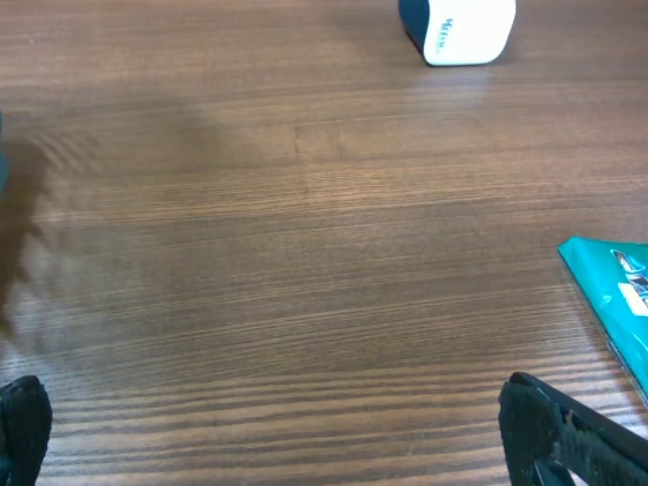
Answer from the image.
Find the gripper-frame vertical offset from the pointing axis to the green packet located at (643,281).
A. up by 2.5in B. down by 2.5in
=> B
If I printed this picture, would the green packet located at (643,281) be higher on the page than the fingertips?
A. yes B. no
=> A
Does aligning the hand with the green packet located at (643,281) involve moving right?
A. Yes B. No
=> A
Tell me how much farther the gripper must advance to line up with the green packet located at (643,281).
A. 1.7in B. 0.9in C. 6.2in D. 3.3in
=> C
